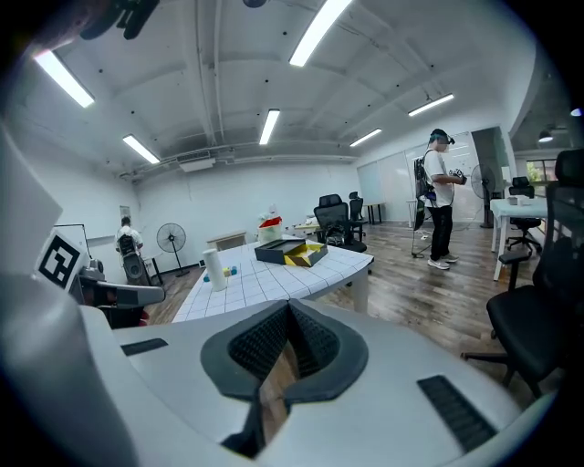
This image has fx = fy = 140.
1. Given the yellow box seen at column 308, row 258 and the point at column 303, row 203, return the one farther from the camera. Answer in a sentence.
Between the yellow box seen at column 308, row 258 and the point at column 303, row 203, the greater distance from the camera belongs to the point at column 303, row 203.
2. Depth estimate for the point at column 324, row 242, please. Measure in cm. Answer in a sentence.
Along the camera's viewing axis, the point at column 324, row 242 is 190.1 cm out.
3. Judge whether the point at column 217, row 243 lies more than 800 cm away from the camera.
No.
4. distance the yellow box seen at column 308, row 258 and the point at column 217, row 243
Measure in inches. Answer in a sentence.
The distance of the yellow box seen at column 308, row 258 from the point at column 217, row 243 is about 151.4 in.
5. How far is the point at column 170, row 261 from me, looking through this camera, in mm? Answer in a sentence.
The depth of the point at column 170, row 261 is 3269 mm.
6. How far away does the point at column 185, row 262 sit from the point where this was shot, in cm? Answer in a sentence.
In camera coordinates, the point at column 185, row 262 has a depth of 348.1 cm.
